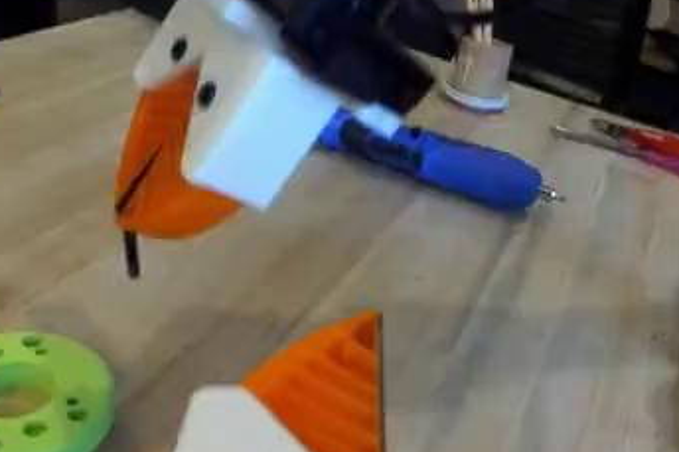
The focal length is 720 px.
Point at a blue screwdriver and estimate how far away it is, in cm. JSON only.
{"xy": [441, 162], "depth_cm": 60.9}
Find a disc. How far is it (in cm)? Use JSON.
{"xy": [10, 407], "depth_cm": 34.9}
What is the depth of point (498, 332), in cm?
48.2
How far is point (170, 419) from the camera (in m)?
0.366
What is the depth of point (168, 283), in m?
0.456
